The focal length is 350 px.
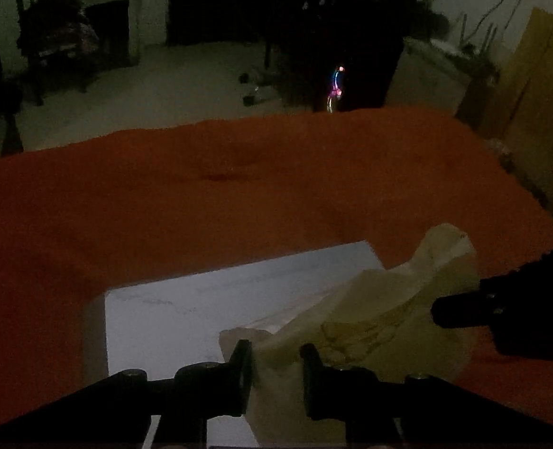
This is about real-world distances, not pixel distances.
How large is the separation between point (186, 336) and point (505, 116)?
965 mm

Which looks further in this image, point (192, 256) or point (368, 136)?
point (368, 136)

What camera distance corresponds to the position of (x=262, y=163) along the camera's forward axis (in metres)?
0.635

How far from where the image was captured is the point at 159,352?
0.336m

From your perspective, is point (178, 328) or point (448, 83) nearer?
point (178, 328)

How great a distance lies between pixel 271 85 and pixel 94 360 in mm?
2002

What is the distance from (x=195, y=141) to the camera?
2.168 ft

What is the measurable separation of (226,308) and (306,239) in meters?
0.170

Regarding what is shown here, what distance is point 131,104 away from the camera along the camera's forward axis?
186.2 centimetres

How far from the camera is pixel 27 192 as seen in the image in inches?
20.38

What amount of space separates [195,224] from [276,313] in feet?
0.641

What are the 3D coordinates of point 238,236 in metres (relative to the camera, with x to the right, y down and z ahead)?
(-0.053, 0.016, 0.494)

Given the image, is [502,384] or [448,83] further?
[448,83]

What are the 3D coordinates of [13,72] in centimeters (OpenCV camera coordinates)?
(-192.7, -119.4, 188.8)

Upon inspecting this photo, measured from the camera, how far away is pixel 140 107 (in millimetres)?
1834

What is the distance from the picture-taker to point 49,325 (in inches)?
13.97

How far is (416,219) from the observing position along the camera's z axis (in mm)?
569

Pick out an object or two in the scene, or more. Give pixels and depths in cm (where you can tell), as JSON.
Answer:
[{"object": "orange cloth", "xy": [139, 204], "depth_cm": 52.4}, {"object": "crumpled pale yellow plastic bag", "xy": [371, 322]}]
